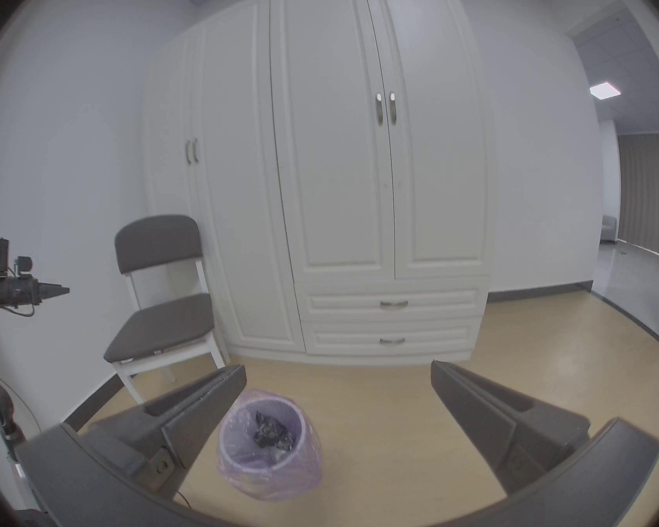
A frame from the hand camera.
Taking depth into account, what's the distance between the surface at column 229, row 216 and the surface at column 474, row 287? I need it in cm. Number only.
103.2

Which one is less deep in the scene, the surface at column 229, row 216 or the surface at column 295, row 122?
surface at column 295, row 122

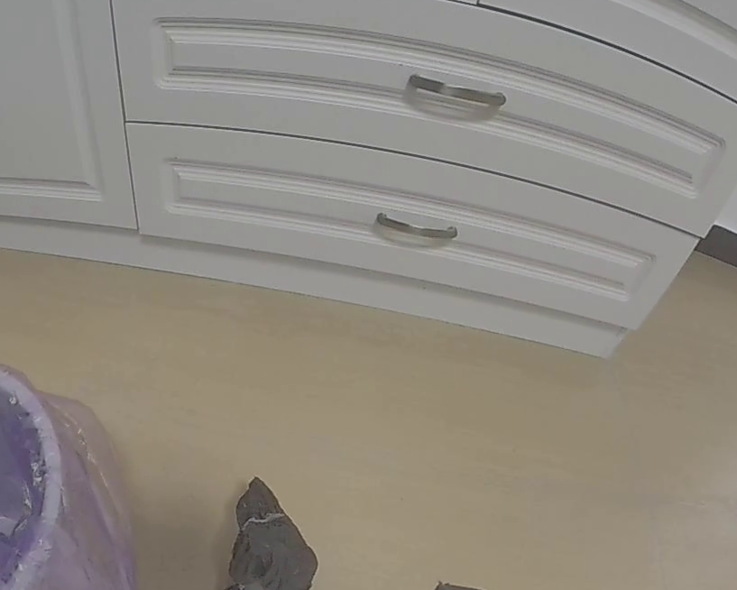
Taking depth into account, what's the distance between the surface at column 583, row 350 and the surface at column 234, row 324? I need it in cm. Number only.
57.7

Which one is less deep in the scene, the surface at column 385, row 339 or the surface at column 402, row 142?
surface at column 402, row 142

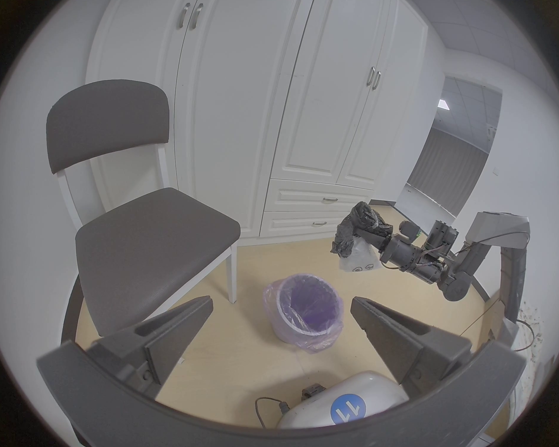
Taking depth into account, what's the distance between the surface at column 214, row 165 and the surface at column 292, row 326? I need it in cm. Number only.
63.4

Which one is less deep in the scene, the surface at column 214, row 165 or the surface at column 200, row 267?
surface at column 200, row 267

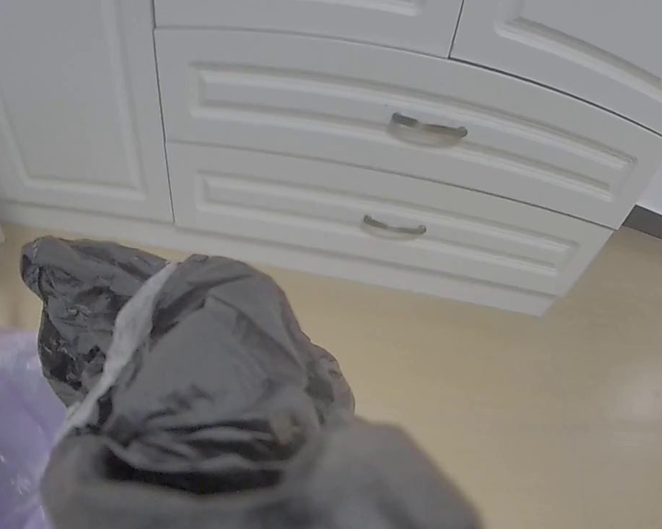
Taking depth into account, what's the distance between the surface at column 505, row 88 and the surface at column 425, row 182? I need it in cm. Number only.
18.2

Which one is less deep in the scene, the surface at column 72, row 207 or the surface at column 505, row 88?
surface at column 505, row 88

